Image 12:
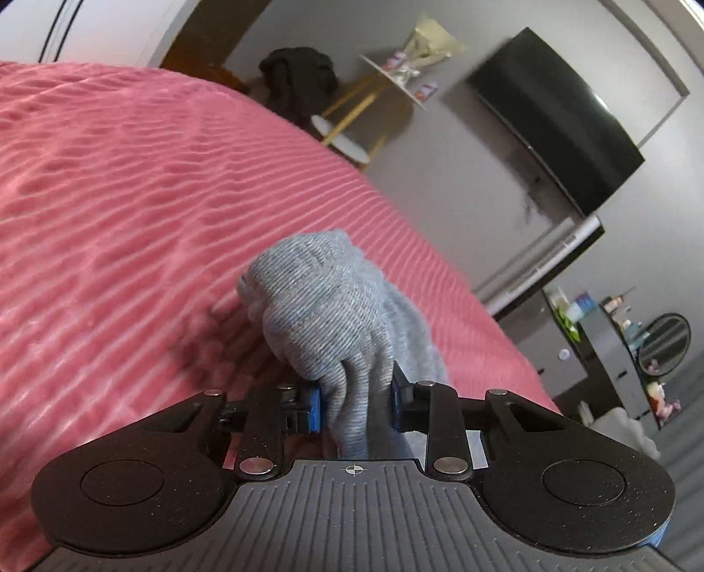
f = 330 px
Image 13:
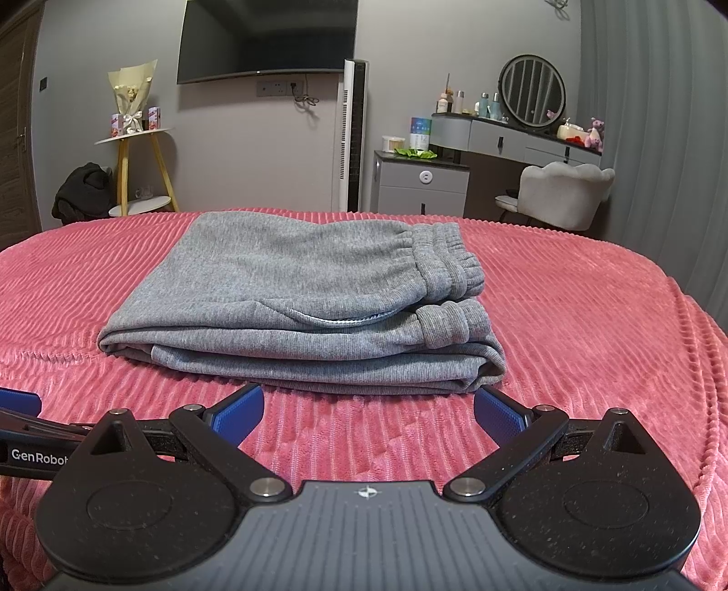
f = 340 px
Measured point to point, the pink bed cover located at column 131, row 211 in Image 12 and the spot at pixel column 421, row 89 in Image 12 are 165 centimetres apart.
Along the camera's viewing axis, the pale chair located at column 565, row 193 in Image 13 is 126 centimetres out.
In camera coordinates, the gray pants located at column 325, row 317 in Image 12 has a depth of 12 centimetres.
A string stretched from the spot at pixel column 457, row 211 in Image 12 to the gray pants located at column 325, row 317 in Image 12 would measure 188 centimetres.
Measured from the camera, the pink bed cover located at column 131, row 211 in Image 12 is 17 centimetres away.
